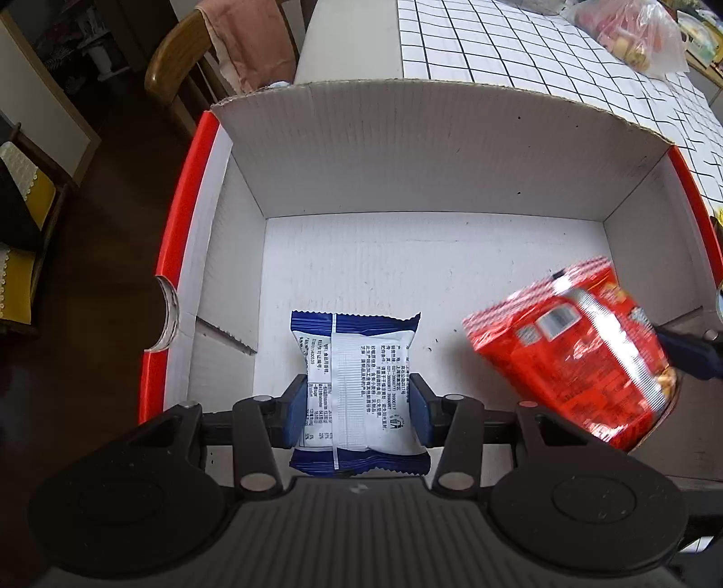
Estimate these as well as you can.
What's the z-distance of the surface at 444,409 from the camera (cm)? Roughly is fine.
10
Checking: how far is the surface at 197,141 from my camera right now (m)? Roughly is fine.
0.13
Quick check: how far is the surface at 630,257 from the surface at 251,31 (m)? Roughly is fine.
0.65
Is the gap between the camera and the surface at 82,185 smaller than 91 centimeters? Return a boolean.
false
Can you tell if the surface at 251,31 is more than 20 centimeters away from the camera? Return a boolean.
true
